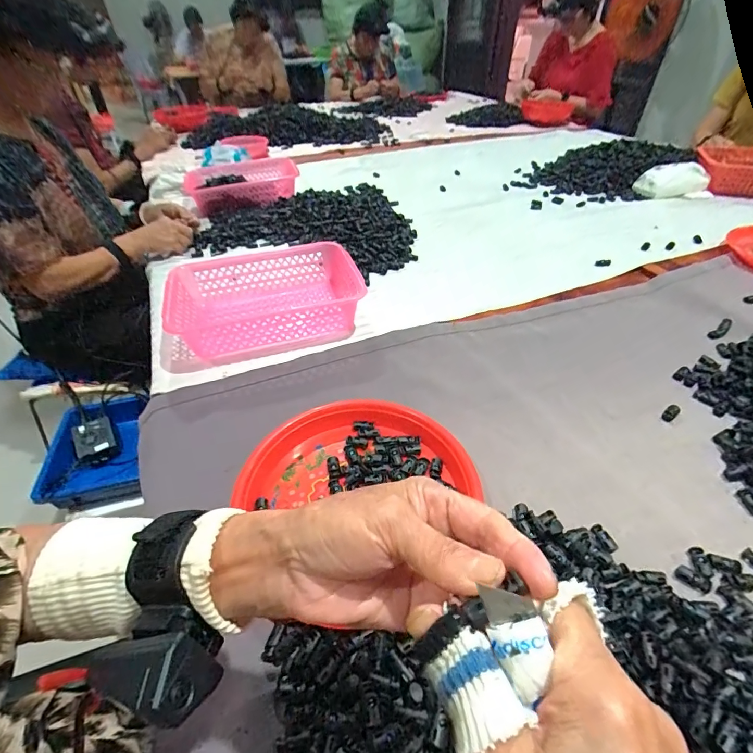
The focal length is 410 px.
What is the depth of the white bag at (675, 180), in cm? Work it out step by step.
Endpoints: (632, 185), (710, 177)
Real size ≈ 20.8 cm
Size in pixels = √((710 − 632)² + (185 − 177)²) = 78 px
Distance = focal length × real size ÷ size in pixels = 410 × 20.8 ÷ 78 = 109.3 cm
